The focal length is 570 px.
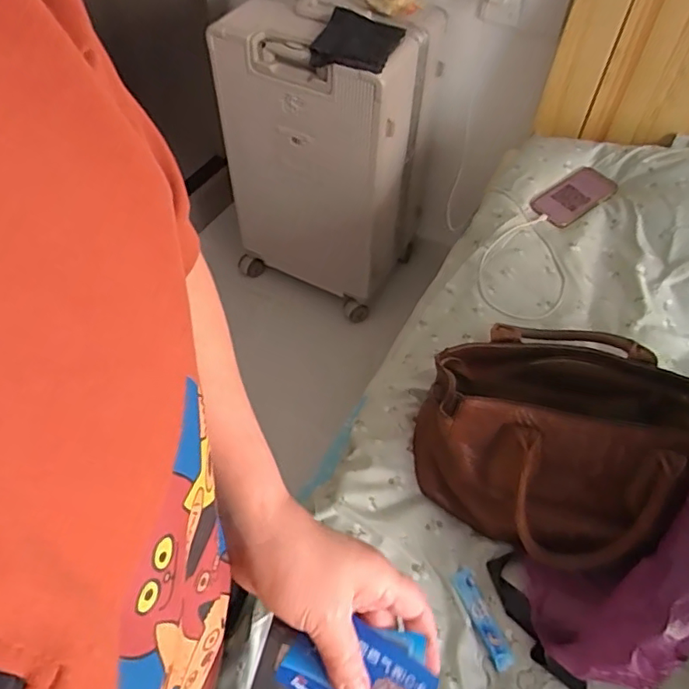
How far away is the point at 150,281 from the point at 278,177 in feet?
3.955

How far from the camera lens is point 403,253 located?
1.804 meters

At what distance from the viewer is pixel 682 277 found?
3.158 ft

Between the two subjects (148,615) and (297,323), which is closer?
(148,615)

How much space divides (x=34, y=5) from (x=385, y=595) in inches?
12.84

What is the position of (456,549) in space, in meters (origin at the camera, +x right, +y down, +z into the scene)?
(0.133, 0.245, 0.678)

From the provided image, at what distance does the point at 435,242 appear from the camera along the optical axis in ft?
5.737

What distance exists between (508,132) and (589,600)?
3.843 feet

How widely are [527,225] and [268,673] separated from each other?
892mm

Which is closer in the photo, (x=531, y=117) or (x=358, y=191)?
(x=358, y=191)

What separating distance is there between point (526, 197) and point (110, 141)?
1028mm

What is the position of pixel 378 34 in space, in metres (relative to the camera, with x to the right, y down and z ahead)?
(0.066, -0.608, 1.114)

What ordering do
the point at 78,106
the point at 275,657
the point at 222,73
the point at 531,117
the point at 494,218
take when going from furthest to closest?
the point at 531,117, the point at 222,73, the point at 494,218, the point at 275,657, the point at 78,106

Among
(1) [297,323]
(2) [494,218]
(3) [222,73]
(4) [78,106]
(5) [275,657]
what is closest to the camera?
(4) [78,106]

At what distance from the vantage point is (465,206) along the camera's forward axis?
1656 mm

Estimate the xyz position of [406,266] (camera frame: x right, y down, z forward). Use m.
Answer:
(0.198, -0.250, 1.815)

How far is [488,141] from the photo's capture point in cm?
148.8

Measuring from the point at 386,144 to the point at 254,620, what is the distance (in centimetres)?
95.3

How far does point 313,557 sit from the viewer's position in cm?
32.1

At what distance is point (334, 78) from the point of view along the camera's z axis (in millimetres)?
1097

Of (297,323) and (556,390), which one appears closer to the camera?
(556,390)

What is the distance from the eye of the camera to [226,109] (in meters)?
1.276

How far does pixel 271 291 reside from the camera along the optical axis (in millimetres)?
1631
